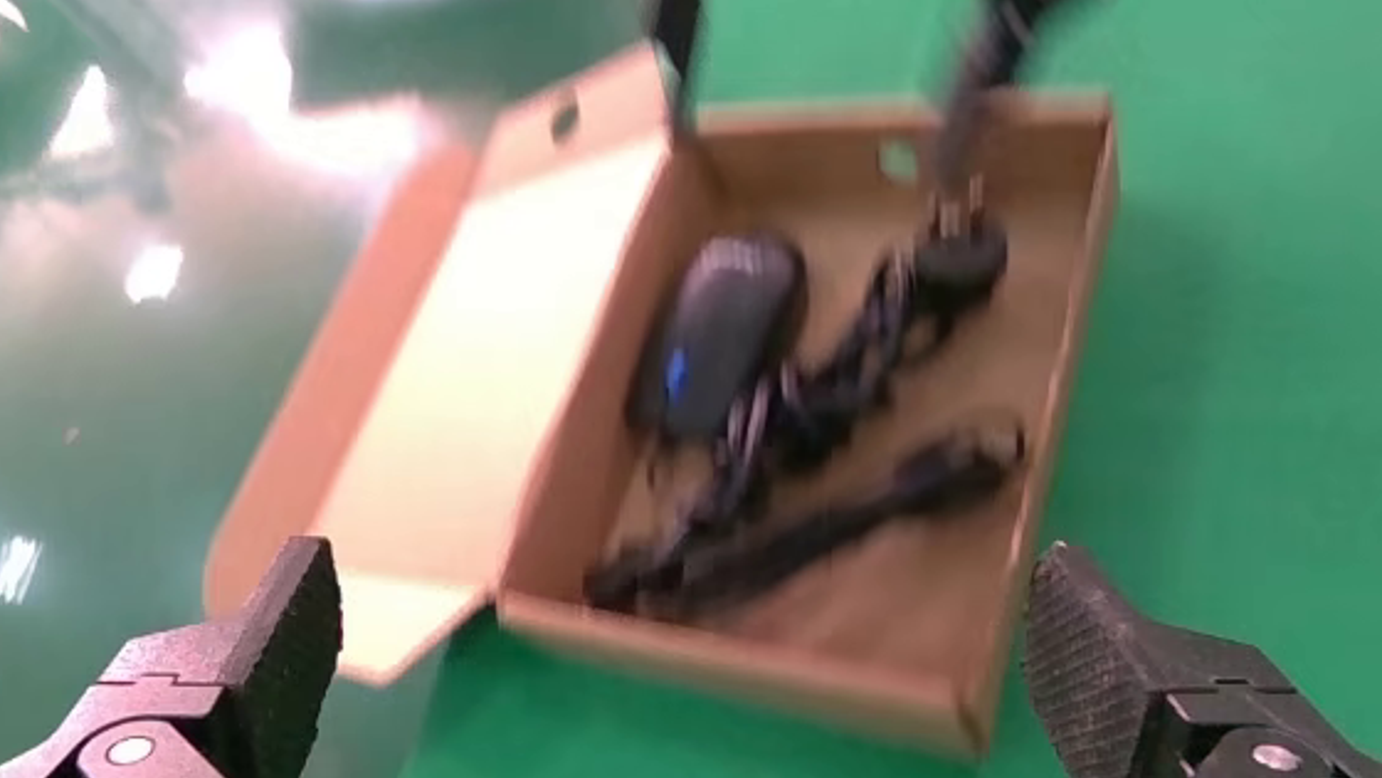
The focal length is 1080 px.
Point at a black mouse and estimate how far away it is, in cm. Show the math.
Pixel: (724, 329)
Edge pixels: (668, 442), (774, 236)
Size in the image = sqrt((774 - 668)**2 + (442 - 236)**2) = 232 px
Physical size ~ 10.0 cm
Distance = focal length * physical size / size in the image = 1080 * 10.0 / 232 = 46.6 cm
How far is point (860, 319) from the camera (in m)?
0.435
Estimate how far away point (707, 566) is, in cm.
43.0
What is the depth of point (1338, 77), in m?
0.418
